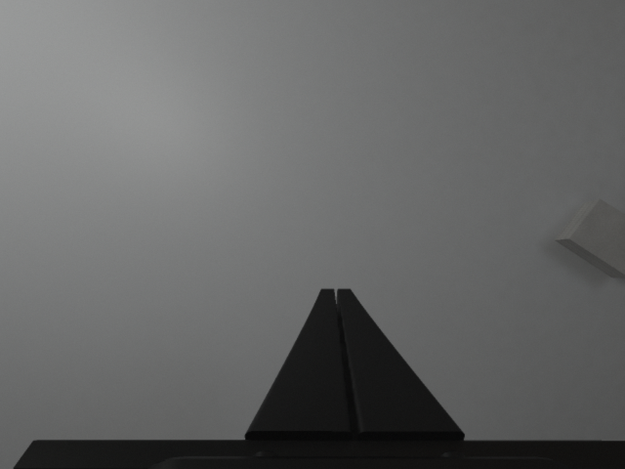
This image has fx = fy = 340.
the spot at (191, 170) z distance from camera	258 millimeters
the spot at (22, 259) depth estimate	276 millimeters
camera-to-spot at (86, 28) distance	283 millimeters
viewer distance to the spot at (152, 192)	262 millimeters
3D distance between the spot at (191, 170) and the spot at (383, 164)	142 millimeters
